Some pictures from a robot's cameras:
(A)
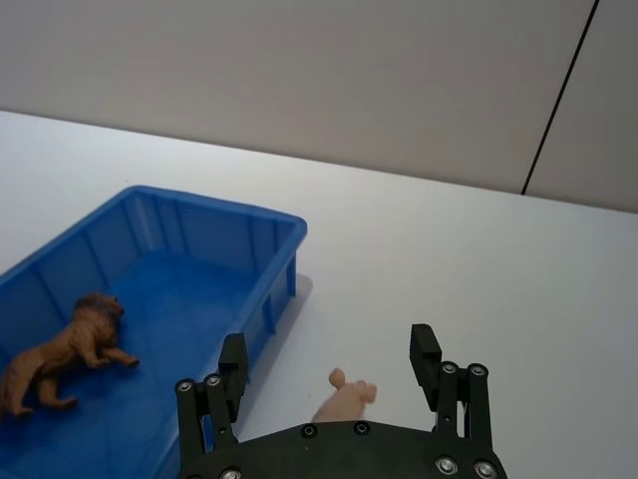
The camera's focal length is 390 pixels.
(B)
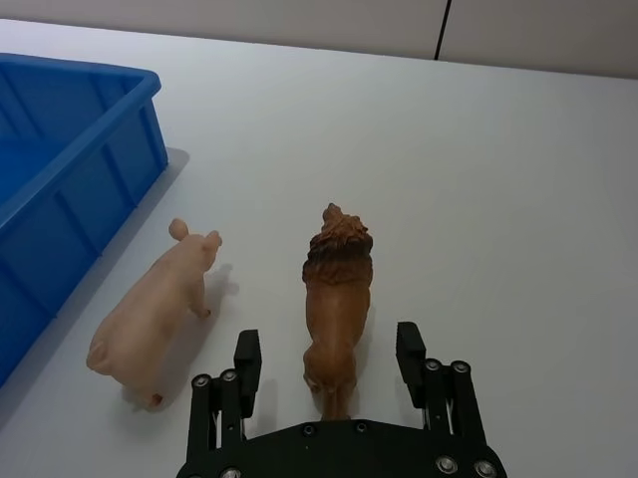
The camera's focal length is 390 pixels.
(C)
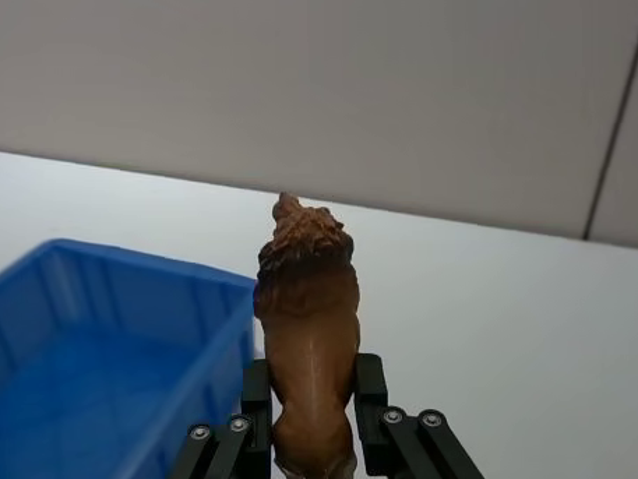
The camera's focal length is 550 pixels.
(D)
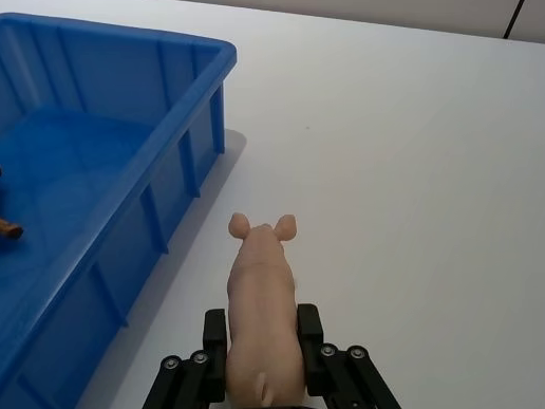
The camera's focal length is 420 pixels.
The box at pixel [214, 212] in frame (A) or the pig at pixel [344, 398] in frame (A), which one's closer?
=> pig
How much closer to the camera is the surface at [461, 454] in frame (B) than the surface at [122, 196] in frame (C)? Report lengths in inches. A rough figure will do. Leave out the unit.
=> 20
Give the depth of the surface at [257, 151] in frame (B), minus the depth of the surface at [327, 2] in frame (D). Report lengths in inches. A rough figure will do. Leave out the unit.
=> -5
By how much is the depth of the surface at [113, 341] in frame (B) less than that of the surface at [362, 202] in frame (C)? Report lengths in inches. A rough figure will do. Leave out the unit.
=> 17
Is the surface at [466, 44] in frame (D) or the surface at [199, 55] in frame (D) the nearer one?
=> surface at [199, 55] in frame (D)
